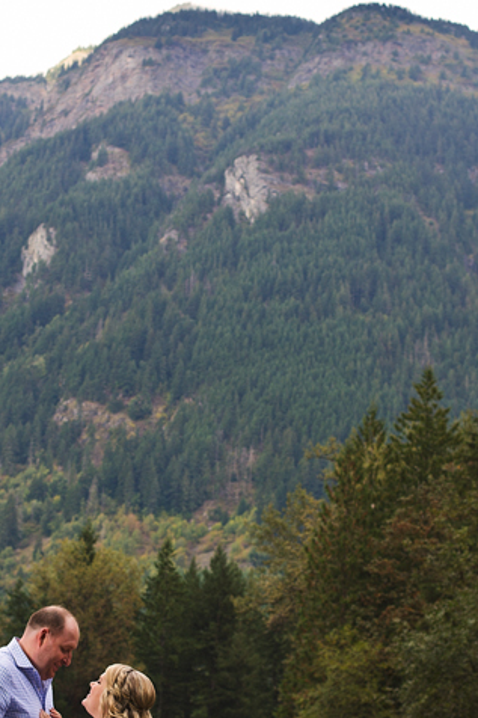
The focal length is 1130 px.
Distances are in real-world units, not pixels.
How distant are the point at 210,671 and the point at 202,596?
4.38 m

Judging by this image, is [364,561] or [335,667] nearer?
[335,667]

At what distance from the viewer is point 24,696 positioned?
718 cm

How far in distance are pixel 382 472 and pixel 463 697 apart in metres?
21.3

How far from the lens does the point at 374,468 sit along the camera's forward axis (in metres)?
45.3

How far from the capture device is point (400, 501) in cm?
3698

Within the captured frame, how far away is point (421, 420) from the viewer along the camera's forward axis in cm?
4408

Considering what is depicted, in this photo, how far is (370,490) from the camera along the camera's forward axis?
38899 millimetres

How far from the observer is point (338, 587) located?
3716 cm

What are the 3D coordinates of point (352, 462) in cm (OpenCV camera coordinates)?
(428, 396, 4268)

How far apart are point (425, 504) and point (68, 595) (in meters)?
33.3

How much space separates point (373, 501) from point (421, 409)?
684cm

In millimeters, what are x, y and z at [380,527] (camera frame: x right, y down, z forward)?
(4696, 5609, 37254)

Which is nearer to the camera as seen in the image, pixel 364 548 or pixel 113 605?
pixel 364 548

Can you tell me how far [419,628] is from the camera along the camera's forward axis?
2887 centimetres

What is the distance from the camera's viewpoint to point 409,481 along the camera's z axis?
3993 centimetres

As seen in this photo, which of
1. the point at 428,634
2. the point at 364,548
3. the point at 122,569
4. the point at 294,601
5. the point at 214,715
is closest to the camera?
the point at 428,634

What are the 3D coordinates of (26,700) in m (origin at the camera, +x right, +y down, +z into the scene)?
(-1.38, 2.23, 7.18)

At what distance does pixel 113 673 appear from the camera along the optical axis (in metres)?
7.12

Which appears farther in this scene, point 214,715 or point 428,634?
point 214,715

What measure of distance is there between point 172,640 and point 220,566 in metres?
6.09

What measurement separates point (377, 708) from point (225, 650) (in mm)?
33425

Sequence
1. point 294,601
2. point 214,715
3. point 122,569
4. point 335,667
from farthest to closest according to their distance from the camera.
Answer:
point 122,569 > point 214,715 > point 294,601 > point 335,667
